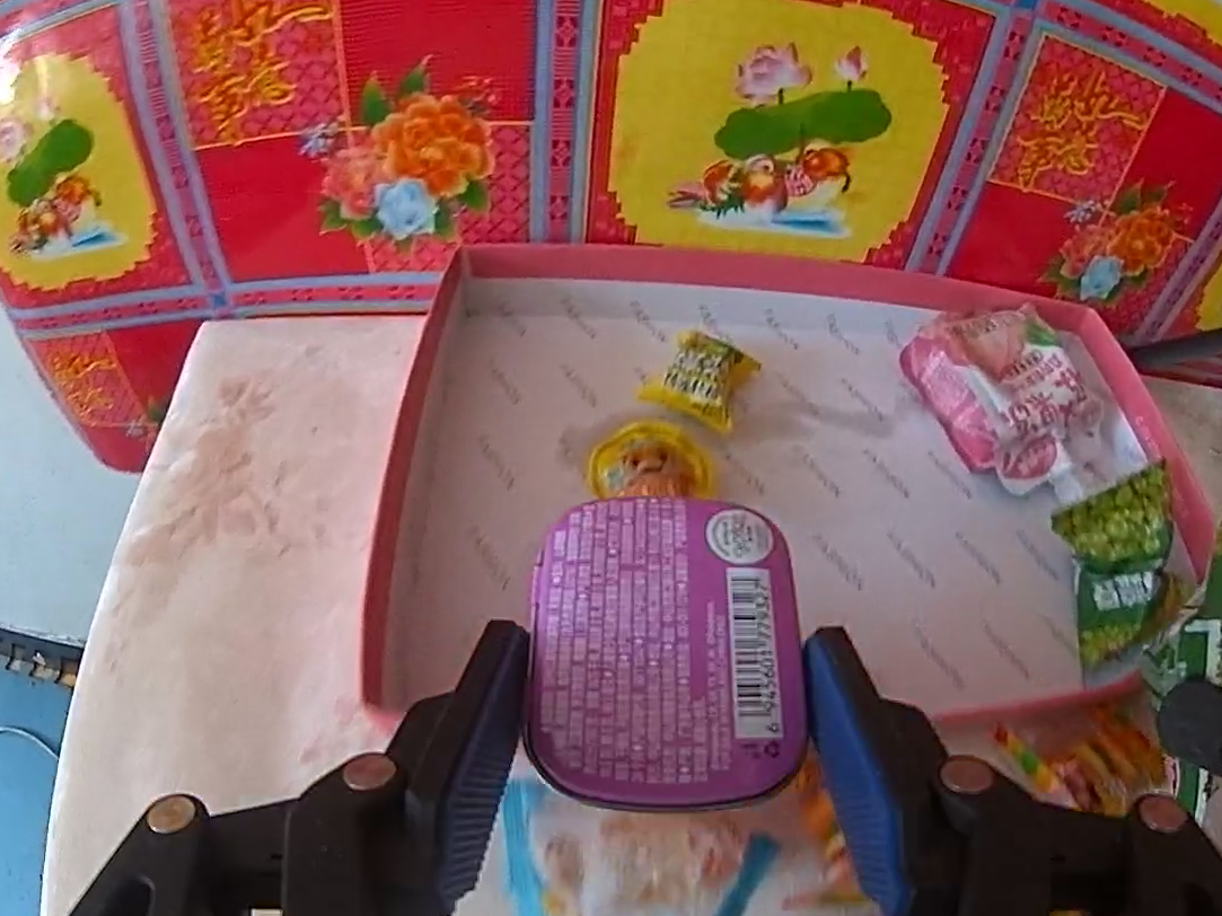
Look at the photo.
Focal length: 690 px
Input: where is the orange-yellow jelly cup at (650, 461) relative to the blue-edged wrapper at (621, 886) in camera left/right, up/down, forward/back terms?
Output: 7 millimeters to the right, 104 millimeters up, 54 millimeters forward
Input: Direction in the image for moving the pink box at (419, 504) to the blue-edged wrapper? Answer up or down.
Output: Down
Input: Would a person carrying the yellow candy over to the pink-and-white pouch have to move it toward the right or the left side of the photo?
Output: Right
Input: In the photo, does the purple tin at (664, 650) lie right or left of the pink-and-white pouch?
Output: Left
